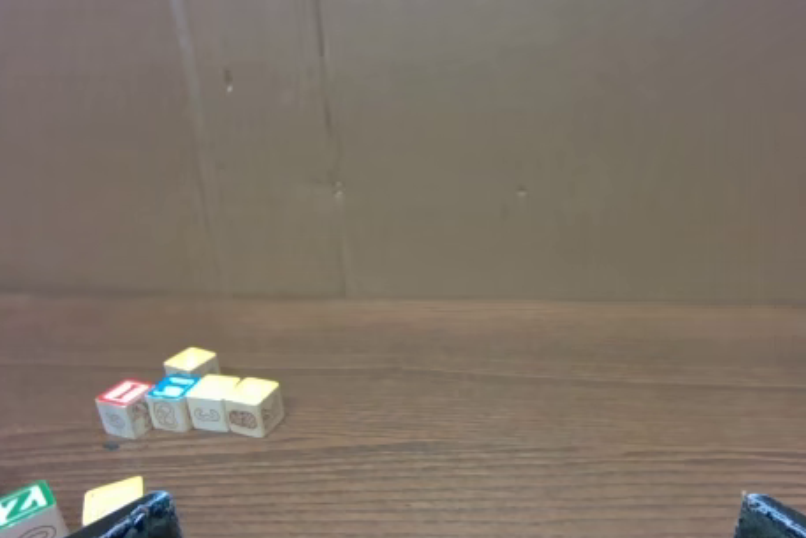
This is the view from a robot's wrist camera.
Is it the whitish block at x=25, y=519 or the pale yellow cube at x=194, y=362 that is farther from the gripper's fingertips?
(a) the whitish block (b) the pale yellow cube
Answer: b
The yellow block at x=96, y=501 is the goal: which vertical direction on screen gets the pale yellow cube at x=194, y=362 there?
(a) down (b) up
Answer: a
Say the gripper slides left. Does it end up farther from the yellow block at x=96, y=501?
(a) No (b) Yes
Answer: a
